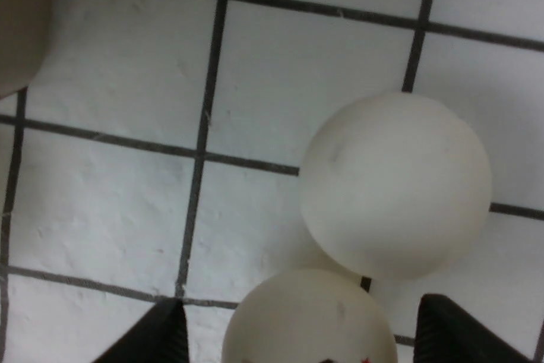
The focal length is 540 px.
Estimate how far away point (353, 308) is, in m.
0.114
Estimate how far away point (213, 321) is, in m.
0.147
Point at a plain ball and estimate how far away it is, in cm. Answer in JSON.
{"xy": [394, 183], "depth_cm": 10.2}
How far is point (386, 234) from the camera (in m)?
0.105
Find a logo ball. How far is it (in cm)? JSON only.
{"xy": [308, 336], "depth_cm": 10.9}
